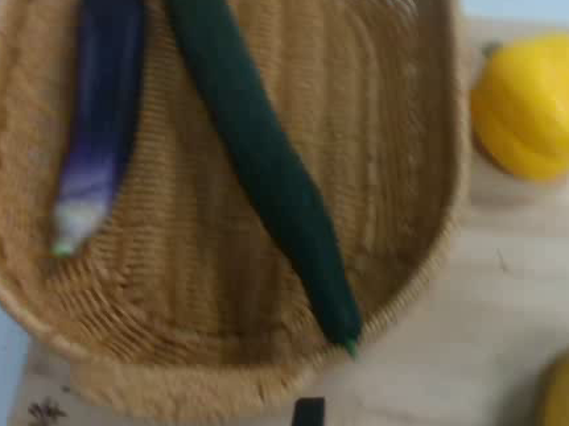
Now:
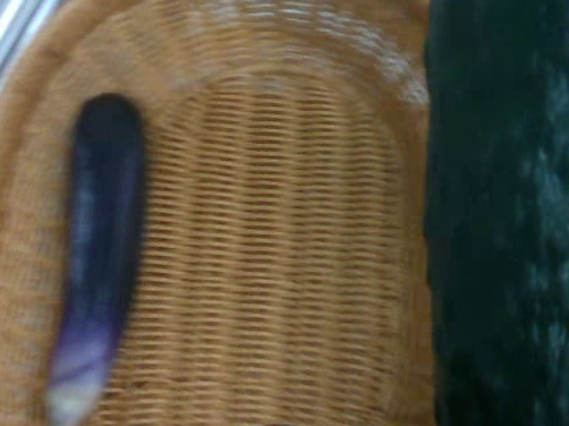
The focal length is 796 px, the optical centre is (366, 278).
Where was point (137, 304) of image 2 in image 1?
[135, 155]
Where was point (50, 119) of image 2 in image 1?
out of view
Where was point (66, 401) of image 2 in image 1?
[74, 215]
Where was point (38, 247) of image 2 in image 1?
[45, 95]
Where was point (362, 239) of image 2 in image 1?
[342, 109]
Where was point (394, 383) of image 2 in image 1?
[374, 227]
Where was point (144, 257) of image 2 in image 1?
[142, 116]
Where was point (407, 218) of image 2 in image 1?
[383, 95]
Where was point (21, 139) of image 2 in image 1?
out of view
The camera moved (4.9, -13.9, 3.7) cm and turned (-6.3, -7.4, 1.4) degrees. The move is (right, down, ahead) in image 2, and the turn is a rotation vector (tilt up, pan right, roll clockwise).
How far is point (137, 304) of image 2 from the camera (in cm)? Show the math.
In image 1: (135, 155)
Lens distortion: small
Corrected for the turn = (135, 155) rotated by (6.3, 7.4, -1.4) degrees = (235, 73)
Disparity in y = 73 - 304 = -231 px
Pixels from centre = 73 - 278 = -205 px
Depth = (focal length · move down - pixels from centre · move ahead) / disparity = (796 · (-13.9) - (-205) · 3.7) / (-231) = (-11064.4 - (-758.5)) / (-231) = -10305.9 / (-231) = 44.6 cm
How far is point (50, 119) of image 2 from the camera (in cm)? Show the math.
In image 1: out of view, so can't triangulate
Depth ≈ 45.1 cm
